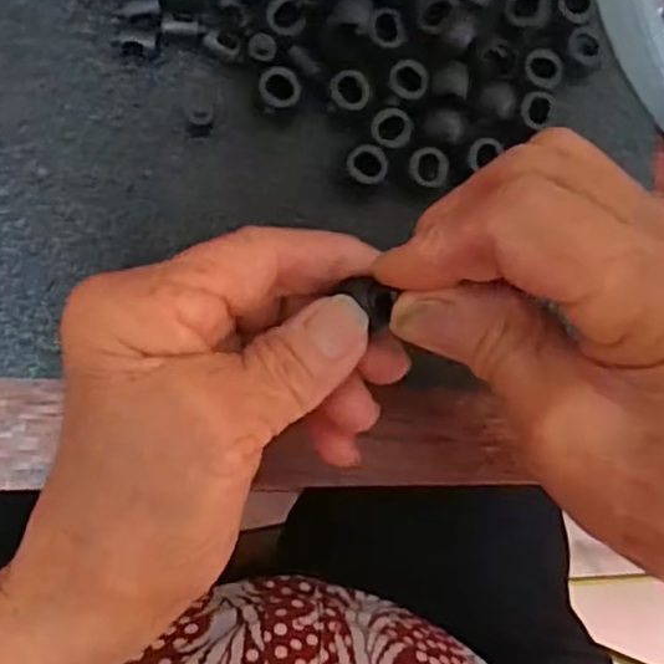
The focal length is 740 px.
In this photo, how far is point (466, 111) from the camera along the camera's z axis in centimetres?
25.3

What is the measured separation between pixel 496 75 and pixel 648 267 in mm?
135

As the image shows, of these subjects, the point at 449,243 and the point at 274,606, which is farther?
the point at 274,606

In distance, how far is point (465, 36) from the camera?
0.838ft

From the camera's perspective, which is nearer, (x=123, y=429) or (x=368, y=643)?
(x=123, y=429)

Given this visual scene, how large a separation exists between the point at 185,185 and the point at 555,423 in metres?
0.150

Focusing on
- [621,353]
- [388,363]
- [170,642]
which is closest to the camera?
[621,353]

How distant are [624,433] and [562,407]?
0.53 inches

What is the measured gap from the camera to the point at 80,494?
16.5 centimetres

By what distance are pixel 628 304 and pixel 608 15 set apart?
17.0 centimetres

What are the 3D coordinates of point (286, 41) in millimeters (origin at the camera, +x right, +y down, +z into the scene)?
(-15, -97, 248)

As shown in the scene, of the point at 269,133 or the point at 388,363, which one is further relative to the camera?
the point at 269,133

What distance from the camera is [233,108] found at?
25.3cm

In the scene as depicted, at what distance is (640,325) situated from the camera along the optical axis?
0.485 feet

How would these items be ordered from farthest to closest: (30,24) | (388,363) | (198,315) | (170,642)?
1. (170,642)
2. (30,24)
3. (388,363)
4. (198,315)

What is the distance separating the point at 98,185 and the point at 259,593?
19.4 cm

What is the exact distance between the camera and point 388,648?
31.0 centimetres

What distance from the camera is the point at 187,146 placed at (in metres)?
0.251

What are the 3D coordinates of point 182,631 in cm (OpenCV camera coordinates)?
(-6.2, 12.4, 30.5)

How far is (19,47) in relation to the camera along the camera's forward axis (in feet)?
0.794

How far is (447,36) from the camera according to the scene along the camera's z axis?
25.4cm

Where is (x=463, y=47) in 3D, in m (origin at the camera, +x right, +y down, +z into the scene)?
(0.045, -0.098, 0.256)

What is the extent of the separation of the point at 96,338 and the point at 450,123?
0.145 metres
